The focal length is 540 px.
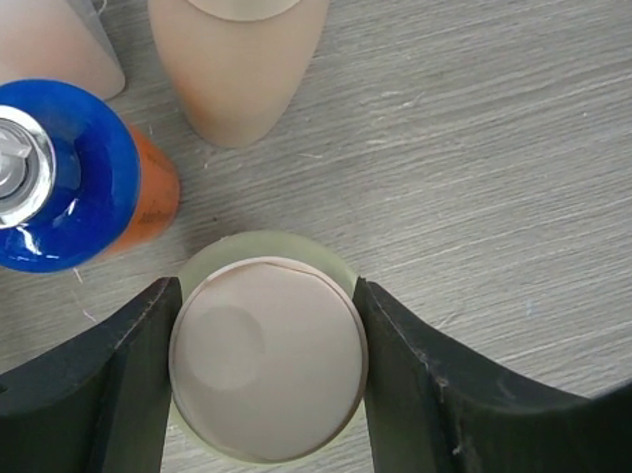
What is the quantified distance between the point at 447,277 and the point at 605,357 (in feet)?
0.35

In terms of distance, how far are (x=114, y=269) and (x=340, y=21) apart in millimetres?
179

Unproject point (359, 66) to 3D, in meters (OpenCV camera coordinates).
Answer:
(0.023, -0.092, 0.292)

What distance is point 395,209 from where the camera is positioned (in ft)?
0.98

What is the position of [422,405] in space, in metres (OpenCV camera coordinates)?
(0.016, 0.025, 0.082)

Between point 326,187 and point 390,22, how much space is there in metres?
0.10

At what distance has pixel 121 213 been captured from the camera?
15.0 centimetres

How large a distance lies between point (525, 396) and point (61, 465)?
0.200 ft

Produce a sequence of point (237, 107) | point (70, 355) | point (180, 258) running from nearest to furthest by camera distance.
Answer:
point (70, 355) < point (237, 107) < point (180, 258)

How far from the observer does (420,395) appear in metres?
0.08

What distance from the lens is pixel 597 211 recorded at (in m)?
0.32

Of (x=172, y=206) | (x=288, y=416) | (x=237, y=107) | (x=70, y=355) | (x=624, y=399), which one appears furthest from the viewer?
(x=172, y=206)

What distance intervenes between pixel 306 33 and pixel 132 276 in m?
0.17

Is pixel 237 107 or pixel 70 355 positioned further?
pixel 237 107

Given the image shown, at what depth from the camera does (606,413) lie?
0.04 m

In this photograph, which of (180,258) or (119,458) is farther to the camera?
(180,258)

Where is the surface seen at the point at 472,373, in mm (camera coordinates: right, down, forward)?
(24, 21, 84)

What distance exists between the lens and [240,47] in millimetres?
156

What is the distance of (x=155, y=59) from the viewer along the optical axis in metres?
0.28

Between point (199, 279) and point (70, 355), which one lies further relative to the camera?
point (199, 279)

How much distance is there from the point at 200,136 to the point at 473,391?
0.23 metres

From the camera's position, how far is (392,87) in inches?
11.64

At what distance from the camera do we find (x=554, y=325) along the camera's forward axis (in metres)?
0.32
